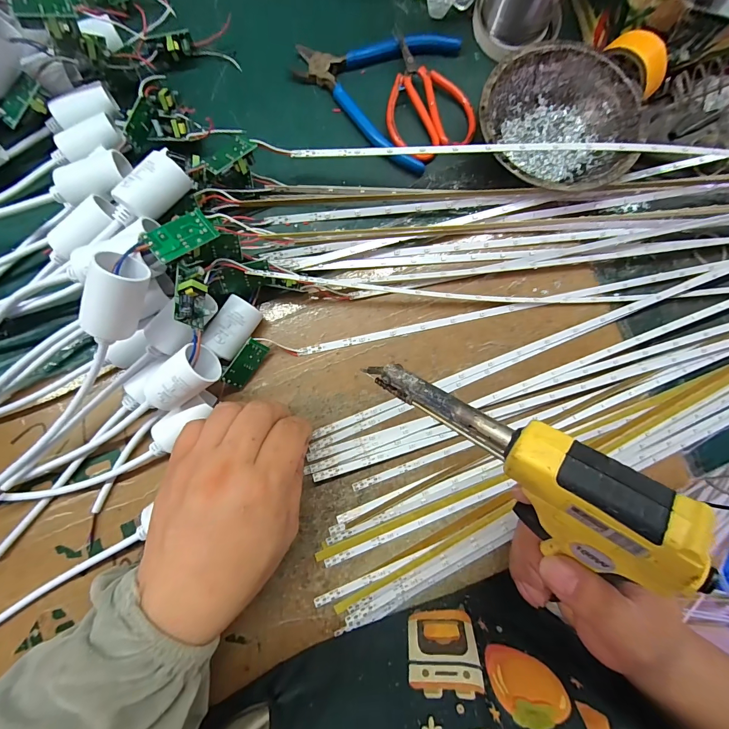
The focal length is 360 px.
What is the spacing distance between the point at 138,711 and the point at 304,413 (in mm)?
175

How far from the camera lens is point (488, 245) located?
0.299m

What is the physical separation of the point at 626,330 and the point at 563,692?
0.262 m

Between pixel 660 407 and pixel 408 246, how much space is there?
238mm

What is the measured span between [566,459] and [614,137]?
289 millimetres

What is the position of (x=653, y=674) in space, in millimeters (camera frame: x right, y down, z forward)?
(175, 187, 217)

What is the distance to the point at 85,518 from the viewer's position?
0.260 m

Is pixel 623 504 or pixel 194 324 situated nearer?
pixel 623 504

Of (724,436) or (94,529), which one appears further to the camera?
(724,436)

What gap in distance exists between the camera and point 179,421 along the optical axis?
0.245 meters

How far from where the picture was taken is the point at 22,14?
0.228 m

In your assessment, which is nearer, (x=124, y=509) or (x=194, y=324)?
(x=194, y=324)

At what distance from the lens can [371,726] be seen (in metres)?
0.189

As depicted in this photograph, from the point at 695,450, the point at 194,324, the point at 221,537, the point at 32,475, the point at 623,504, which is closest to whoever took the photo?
the point at 623,504

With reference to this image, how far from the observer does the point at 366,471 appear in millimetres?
274

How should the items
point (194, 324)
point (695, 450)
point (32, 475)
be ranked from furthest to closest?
point (695, 450), point (32, 475), point (194, 324)

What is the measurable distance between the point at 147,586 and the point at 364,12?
1.550 feet

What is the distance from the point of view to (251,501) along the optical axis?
0.189 metres

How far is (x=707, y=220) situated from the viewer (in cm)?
29.6

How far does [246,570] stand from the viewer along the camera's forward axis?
190mm

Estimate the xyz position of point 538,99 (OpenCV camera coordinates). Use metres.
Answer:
(0.154, -0.235, 0.317)

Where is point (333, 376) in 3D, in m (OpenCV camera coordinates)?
(-0.024, 0.009, 0.282)

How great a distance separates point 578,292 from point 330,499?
10.33 inches
